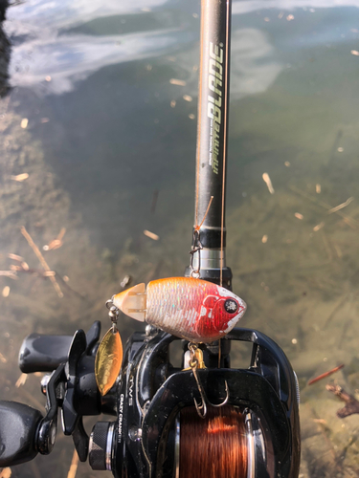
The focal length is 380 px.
Q1. Give the depth of the crankbait lure @ (169, 315) relative to the camera. Report lengths in m.
A1. 0.113 metres.

Q2. Depth to the spot at (145, 101), please. Report lengths in m.
A2. 0.261 metres.

Q3. how far away is the gold spinnerbait blade @ (108, 360) from the camera in this shot
Report lengths in m.
A3. 0.137 metres.

Q4. Judge whether the treble hook @ (201, 390) lies more than 0.08 metres away from the camera. Answer yes or no.
A4. Yes.

Q5. Find the depth of the submerged twig @ (41, 260). Report lengths in m.
A5. 0.240 metres.

